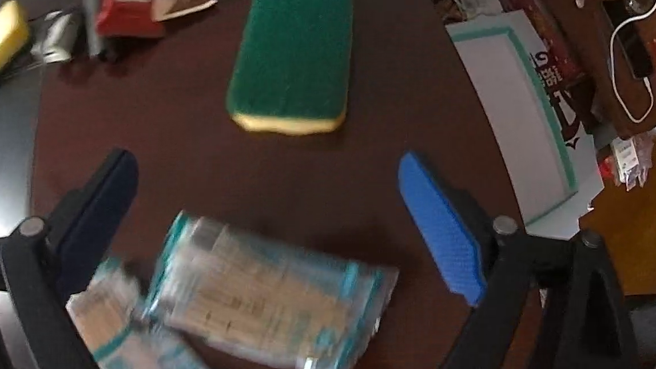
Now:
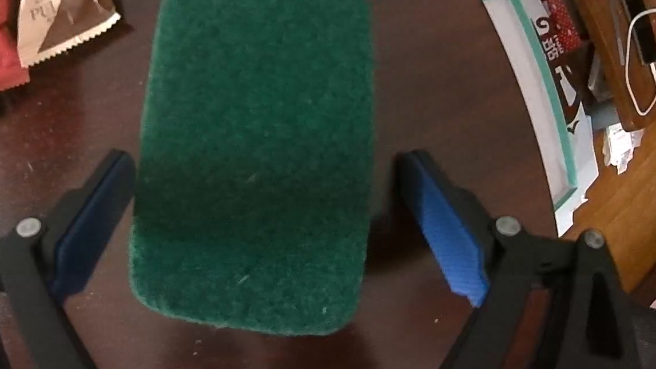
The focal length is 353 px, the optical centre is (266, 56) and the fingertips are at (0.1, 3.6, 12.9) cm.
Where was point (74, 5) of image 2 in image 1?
out of view
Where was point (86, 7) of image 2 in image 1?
out of view
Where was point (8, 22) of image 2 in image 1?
out of view
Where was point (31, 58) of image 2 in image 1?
[162, 16]
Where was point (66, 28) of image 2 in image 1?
[183, 5]
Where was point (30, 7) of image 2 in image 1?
out of view
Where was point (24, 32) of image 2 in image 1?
[159, 4]
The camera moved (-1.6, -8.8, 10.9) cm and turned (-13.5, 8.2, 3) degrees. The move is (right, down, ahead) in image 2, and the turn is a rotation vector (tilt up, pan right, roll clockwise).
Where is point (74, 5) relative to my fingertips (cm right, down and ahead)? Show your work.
Match in image 1: out of view, so can't triangulate
Depth by eye ≈ 14.3 cm
Right of the camera ≈ -8.8 cm
Down from the camera ≈ -2.3 cm
Offset = (right, down, depth) - fingertips = (-8.8, -2.3, 14.3) - (0.1, 3.6, 12.9) = (-8.9, -5.9, 1.4) cm
If I closed now, would that point be between the fingertips? no
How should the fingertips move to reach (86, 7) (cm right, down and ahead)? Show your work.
Match in image 1: out of view, so can't triangulate
Depth by eye ≈ 14.5 cm
Right of the camera ≈ -8.2 cm
Down from the camera ≈ -2.2 cm
Offset = (right, down, depth) - fingertips = (-8.2, -2.2, 14.5) - (0.1, 3.6, 12.9) = (-8.3, -5.8, 1.6) cm
If I closed now, would that point be between the fingertips? no
